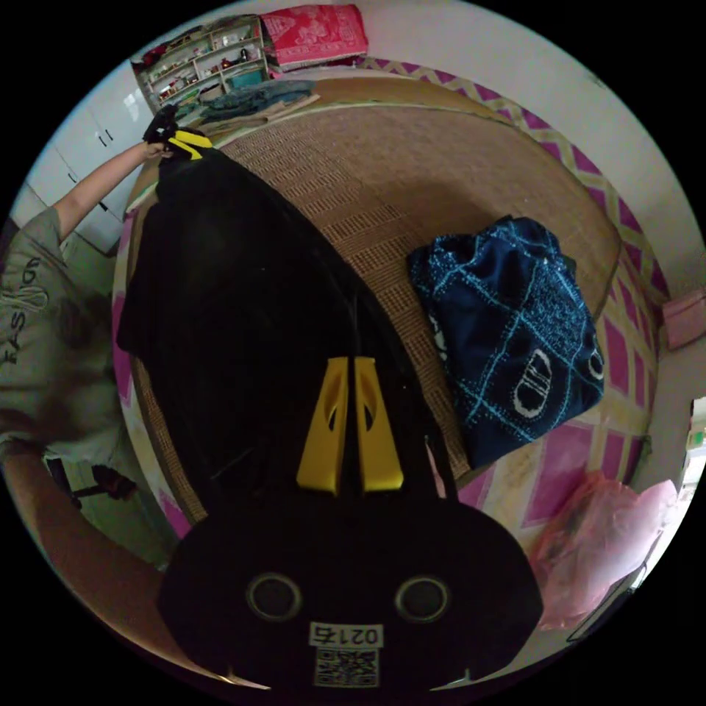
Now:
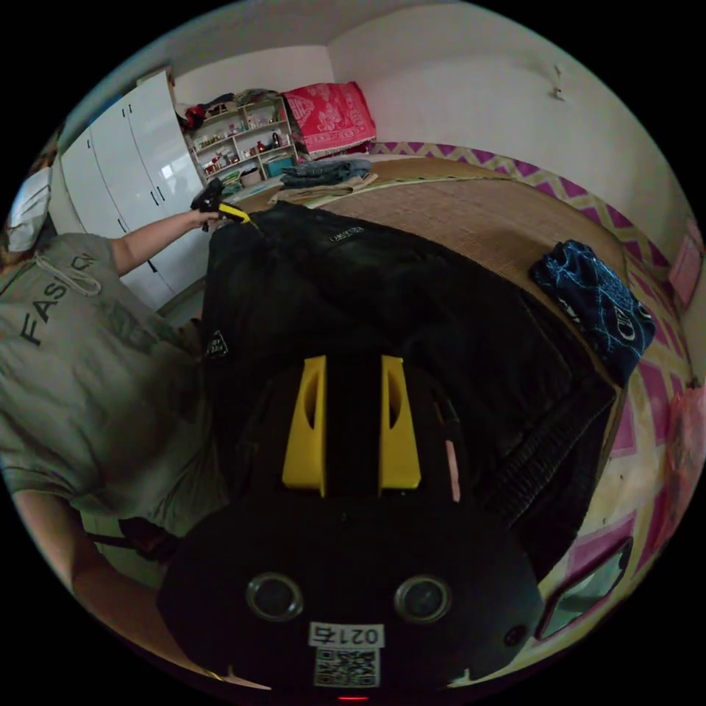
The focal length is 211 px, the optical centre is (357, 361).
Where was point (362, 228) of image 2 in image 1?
[234, 186]
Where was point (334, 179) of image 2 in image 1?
[249, 109]
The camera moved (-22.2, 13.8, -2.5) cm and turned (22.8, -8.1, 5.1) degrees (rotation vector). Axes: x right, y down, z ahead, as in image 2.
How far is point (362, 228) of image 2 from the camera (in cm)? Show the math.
In image 1: (234, 186)
Lens distortion: too large to triangulate
Depth ≈ 44.0 cm
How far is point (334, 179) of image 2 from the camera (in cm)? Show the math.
In image 1: (249, 109)
Lens distortion: too large to triangulate
Depth ≈ 63.2 cm
